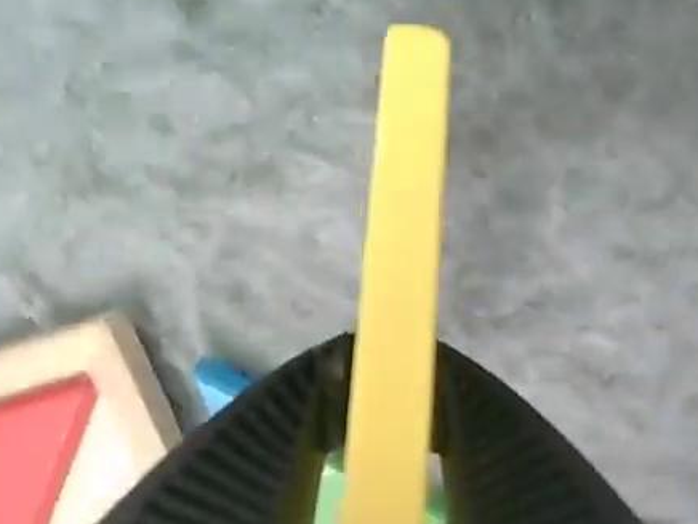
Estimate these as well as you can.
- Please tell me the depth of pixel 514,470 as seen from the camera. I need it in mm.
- Roughly 94 millimeters
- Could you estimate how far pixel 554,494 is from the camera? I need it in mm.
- Roughly 89 millimeters
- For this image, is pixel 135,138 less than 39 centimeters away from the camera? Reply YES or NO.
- YES
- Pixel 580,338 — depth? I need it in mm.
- Roughly 162 millimeters
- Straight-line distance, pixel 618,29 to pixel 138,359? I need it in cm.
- Roughly 13.1 centimeters
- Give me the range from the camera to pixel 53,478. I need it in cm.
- Roughly 18.7 centimeters
